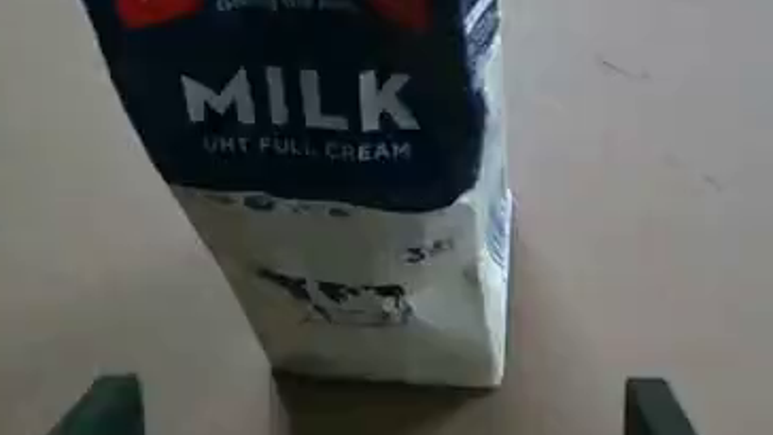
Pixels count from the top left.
### Could you estimate how far the milk carton near (x=311, y=11) is from the camera? No need to be exact.
It's roughly 0.13 m from the lens.

### left or right to line up w/ the milk carton near (x=311, y=11)?
The answer is left.

### In the gripper's frame, where vertically is the milk carton near (x=311, y=11) compared with the gripper's line of pointing? No need to be exact.
Go 0.07 m up.

